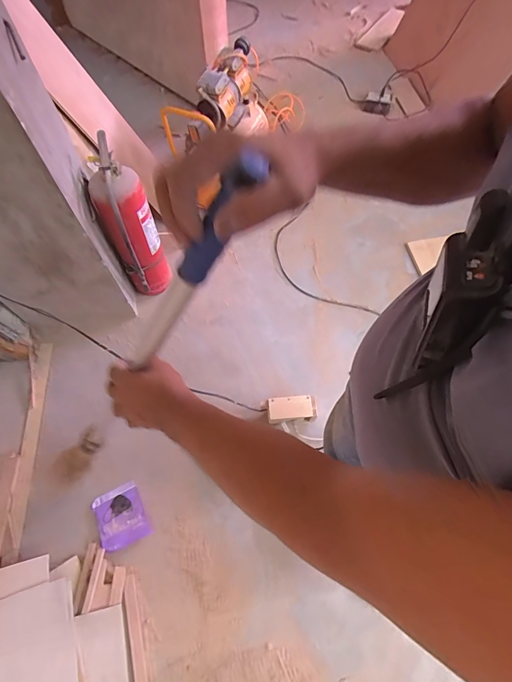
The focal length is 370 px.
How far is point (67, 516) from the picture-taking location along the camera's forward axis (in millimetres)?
1251

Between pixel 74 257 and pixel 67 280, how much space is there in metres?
0.12

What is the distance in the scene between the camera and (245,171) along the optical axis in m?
0.24

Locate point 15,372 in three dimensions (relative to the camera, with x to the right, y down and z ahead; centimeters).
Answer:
(-93.9, 12.5, 145.1)

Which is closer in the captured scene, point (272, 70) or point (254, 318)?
point (254, 318)

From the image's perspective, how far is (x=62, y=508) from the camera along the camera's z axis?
49.40 inches

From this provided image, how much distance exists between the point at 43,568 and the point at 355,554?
124.2 centimetres

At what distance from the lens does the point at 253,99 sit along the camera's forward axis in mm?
1668

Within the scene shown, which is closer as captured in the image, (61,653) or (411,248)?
(61,653)

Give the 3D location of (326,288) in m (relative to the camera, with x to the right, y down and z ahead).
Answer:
(0.313, -0.232, 1.650)

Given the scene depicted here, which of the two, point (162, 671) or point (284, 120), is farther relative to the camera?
point (284, 120)

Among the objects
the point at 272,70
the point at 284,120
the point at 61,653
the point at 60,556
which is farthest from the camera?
the point at 272,70

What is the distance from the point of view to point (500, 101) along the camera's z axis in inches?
13.26

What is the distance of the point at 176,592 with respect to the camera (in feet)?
3.67

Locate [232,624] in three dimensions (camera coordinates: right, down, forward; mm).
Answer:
(-69, 834, 1091)

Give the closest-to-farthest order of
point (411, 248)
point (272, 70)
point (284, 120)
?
point (411, 248) → point (284, 120) → point (272, 70)

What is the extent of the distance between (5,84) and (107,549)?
1236 mm

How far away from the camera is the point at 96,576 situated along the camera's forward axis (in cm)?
112.8

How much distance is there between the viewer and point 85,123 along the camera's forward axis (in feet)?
4.69

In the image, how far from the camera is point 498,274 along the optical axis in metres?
0.19

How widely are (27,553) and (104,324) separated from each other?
0.82 m

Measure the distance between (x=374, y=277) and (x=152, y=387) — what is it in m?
1.42

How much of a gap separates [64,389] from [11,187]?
686mm
